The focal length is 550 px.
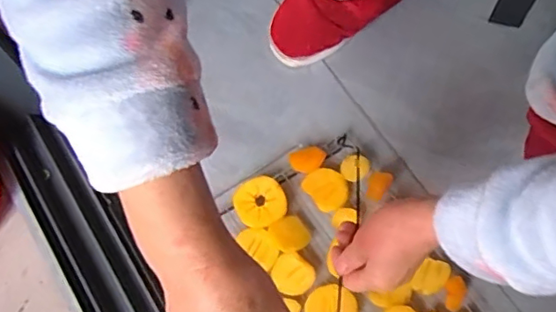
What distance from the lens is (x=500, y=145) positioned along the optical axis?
67.3 centimetres

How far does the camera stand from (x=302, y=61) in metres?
0.771

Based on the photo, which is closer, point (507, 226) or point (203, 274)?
point (203, 274)

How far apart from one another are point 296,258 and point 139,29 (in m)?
0.391

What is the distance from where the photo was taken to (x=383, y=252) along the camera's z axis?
1.427ft

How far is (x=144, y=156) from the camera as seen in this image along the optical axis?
29.3 cm

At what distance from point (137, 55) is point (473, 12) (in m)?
0.620

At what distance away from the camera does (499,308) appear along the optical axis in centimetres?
59.9

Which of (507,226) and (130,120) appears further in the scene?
(507,226)

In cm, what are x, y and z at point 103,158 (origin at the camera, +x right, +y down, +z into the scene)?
(-9.0, 0.3, 30.2)

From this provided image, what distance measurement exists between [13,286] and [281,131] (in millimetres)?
389

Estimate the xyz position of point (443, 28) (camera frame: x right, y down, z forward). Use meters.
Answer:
(0.235, -0.175, 0.790)

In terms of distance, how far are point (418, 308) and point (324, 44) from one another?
0.364 metres

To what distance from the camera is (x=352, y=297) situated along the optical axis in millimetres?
600

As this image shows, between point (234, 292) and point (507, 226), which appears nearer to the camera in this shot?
point (234, 292)

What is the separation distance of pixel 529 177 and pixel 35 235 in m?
0.593

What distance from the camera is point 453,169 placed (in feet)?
2.219

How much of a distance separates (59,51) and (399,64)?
1.843 ft

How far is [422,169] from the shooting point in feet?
2.260

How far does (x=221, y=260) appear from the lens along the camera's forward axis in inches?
11.98

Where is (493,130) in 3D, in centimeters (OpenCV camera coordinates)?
(27.4, -3.0, 68.9)
